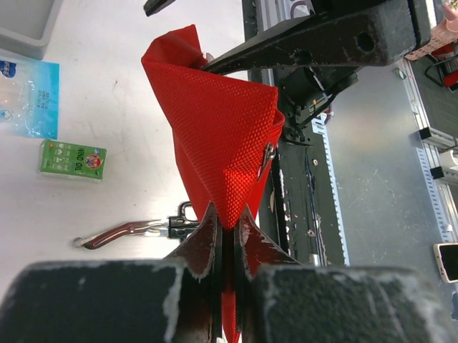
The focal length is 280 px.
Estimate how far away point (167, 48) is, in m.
0.143
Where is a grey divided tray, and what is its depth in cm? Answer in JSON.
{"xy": [27, 21], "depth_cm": 31.6}
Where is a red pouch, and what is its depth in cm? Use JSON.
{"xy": [223, 118], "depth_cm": 9.6}
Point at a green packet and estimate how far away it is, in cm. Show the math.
Location: (64, 158)
Edges: (69, 176), (74, 145)
Size in the image = √((74 - 69)² + (176 - 145)²) = 31 px
Physical size ≈ 3.2 cm
Depth = focal length · physical size / size in the image = 280 · 3.2 / 31 = 28.9 cm
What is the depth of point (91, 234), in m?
0.284
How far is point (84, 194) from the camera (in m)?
0.292
